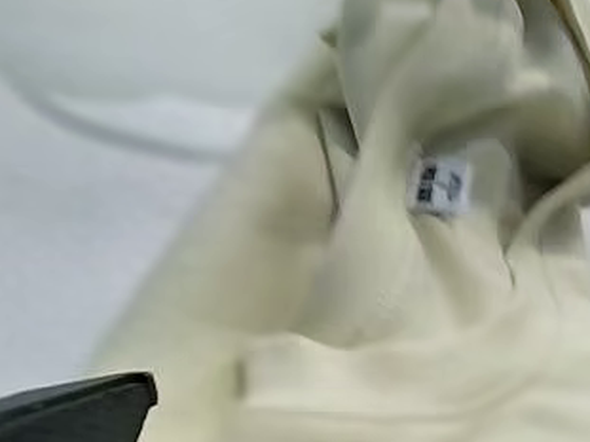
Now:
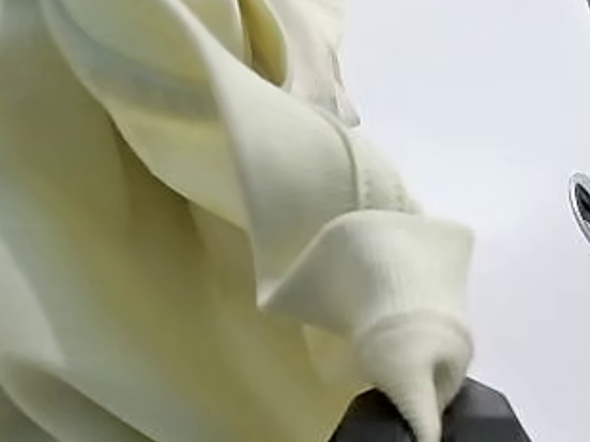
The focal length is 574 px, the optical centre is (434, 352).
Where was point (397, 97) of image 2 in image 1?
out of view
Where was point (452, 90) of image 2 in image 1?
out of view
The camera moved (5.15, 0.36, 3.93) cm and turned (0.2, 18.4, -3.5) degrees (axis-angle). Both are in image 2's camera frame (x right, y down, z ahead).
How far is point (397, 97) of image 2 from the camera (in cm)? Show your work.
Match in image 1: out of view, so can't triangulate
Estimated depth ≈ 25.8 cm
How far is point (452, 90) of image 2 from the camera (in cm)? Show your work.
Match in image 1: out of view, so can't triangulate
Estimated depth ≈ 29.7 cm
